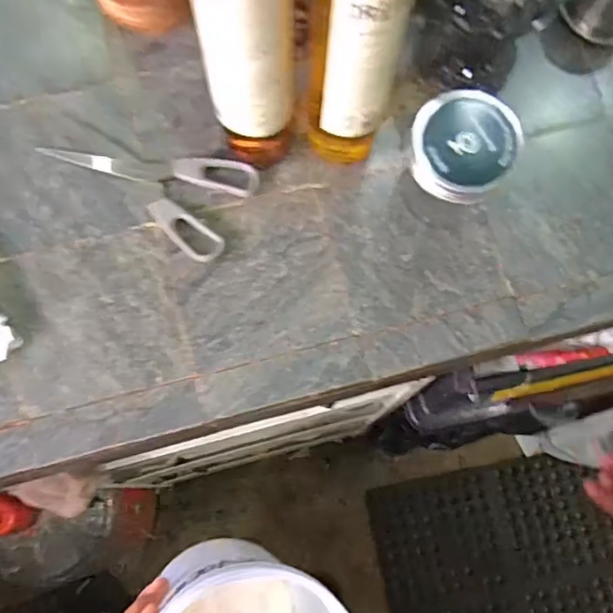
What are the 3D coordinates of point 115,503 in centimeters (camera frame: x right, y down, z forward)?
(-36.4, 37.7, 102.4)

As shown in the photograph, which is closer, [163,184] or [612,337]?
[163,184]

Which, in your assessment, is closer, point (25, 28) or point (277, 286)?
point (277, 286)

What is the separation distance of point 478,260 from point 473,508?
107.1 centimetres

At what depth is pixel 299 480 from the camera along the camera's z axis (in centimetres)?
141.8

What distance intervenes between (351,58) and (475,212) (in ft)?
0.622

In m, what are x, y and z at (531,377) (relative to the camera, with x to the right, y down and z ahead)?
(0.335, 0.110, 0.827)

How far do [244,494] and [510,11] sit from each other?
1.191 metres

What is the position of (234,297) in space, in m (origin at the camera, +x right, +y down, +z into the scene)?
(-0.065, -0.005, 0.521)

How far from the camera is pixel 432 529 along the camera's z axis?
1387mm

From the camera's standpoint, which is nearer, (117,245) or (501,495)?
(117,245)

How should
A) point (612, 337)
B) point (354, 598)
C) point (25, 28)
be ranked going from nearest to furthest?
point (25, 28) → point (612, 337) → point (354, 598)

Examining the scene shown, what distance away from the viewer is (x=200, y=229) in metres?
0.530

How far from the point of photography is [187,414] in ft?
1.598

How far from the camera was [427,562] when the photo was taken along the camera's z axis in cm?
135.9

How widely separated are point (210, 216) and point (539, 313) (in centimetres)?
31.6

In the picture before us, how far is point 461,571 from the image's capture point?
4.453 feet

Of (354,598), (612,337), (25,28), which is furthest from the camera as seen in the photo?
(354,598)

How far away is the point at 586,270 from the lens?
20.93 inches

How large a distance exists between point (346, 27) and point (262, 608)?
1.407ft

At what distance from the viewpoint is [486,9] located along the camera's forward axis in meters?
0.565

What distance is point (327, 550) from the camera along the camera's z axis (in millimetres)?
1381

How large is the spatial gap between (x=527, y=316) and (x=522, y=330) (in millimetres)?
16
